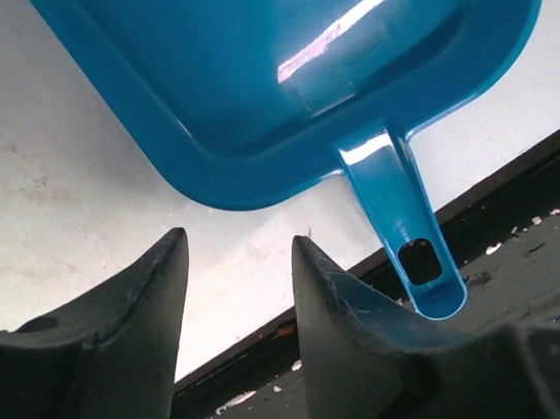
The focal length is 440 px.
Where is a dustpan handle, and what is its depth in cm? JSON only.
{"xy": [379, 167], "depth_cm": 13.7}
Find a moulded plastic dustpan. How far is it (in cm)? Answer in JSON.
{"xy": [273, 58], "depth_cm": 13.8}
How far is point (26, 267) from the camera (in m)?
0.171
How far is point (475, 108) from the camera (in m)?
0.153
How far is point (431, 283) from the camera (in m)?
0.163
